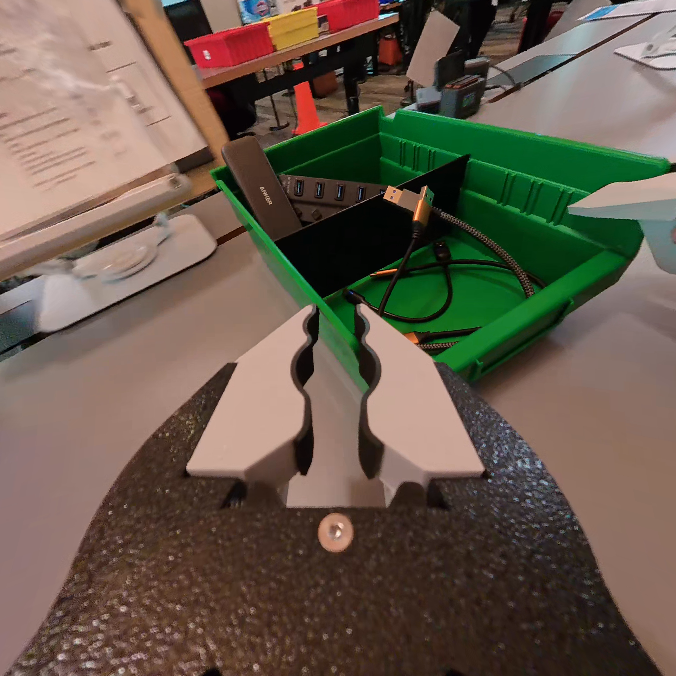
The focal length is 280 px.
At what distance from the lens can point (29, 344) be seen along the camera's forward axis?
0.33 m

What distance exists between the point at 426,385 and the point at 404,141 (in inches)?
12.86

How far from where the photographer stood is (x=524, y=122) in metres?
0.49

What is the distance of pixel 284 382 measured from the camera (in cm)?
8.8

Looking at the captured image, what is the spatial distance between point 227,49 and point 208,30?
3.420 ft

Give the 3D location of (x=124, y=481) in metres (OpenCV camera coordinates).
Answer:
(-0.046, 0.031, 0.061)

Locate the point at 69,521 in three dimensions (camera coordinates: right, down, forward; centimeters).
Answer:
(-18.3, 12.5, 19.4)

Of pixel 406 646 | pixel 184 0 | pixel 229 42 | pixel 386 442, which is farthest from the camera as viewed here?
pixel 184 0

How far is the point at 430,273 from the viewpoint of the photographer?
11.13 inches

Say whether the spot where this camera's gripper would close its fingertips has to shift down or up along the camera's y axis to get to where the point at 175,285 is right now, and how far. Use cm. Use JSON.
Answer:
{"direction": "up", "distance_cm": 5.1}

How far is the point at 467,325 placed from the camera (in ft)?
0.78

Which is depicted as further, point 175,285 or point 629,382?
point 175,285

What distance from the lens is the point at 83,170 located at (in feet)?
0.84

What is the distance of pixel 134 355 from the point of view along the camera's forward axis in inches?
11.27

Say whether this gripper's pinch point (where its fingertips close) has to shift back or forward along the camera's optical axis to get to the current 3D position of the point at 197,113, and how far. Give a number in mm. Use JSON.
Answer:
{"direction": "forward", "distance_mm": 138}

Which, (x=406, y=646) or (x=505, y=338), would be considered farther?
(x=505, y=338)

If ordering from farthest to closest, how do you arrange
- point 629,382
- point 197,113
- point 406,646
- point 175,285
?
point 175,285 → point 197,113 → point 629,382 → point 406,646

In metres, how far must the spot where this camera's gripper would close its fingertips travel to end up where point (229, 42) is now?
1.78

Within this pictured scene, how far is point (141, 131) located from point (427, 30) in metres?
3.36

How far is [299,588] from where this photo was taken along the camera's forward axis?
0.143 ft

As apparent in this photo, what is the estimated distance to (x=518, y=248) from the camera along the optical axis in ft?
0.82

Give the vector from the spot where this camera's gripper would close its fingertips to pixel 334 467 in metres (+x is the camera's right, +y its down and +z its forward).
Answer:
(-0.002, 0.100, 0.034)

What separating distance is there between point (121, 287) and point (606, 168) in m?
0.48

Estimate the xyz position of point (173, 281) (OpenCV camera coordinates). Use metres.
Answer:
(-0.209, -0.072, 0.361)

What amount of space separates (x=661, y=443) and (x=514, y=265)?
140mm

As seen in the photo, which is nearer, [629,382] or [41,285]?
[629,382]

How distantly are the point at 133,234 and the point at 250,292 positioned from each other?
30.7 cm
